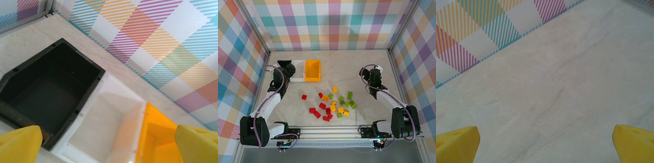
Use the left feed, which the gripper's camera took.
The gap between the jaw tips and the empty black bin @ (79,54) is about 22.7 cm.
